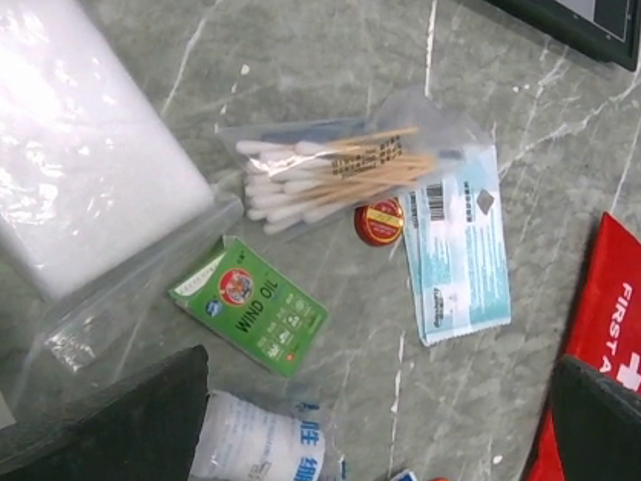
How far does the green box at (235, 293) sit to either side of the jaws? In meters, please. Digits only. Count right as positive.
-0.062
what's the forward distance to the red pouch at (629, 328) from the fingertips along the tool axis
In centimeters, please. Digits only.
16.8
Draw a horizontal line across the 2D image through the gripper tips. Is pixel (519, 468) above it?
no
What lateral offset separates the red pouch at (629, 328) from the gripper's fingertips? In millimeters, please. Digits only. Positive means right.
163
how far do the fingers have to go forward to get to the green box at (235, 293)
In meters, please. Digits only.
0.072
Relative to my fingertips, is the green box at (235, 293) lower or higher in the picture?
higher
